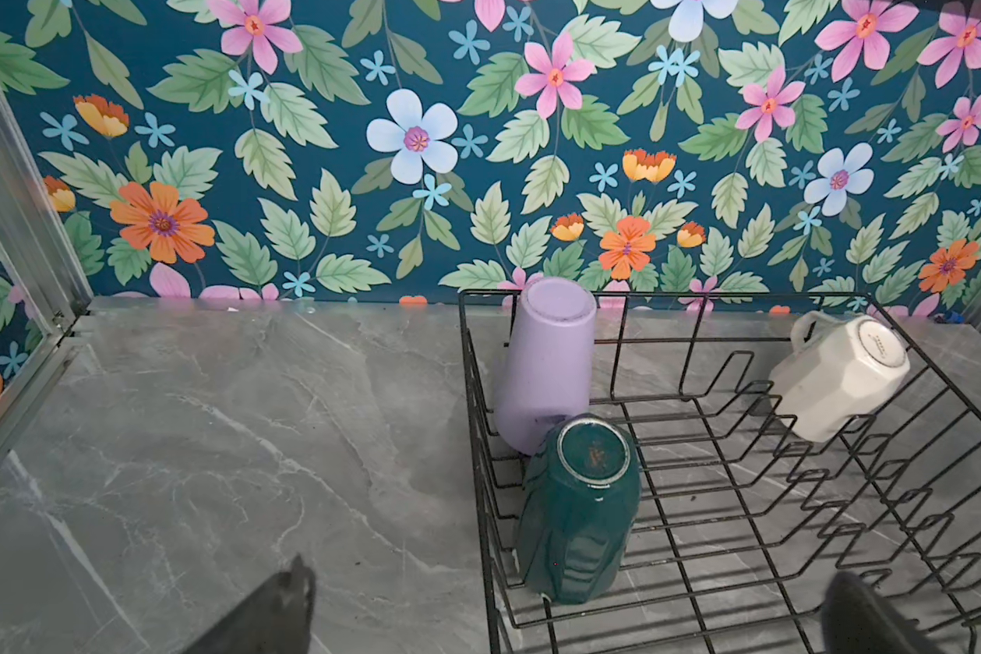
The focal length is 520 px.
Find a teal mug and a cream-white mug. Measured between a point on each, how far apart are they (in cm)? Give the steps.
Teal mug: pixel (578, 514), depth ~ 32.1 cm
Cream-white mug: pixel (843, 371), depth ~ 45.0 cm
Gap in the image plane ~ 24.1 cm
Depth gap = 45.0 - 32.1 = 12.9 cm
Total distance = sqrt(gap in the image plane**2 + depth gap**2) = sqrt(24.1**2 + 12.9**2) = 27.3 cm
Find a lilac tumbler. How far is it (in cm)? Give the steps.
Position in the image: (547, 371)
Edge pixels: (506, 358), (590, 376)
Size in the image = sqrt((590 - 506)**2 + (376 - 358)**2) = 86 px
Physical size ~ 6.8 cm
Depth = focal length * physical size / size in the image = 520 * 6.8 / 86 = 41.1 cm
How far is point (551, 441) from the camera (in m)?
0.34
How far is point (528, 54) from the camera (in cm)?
49.4
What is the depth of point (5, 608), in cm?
33.2
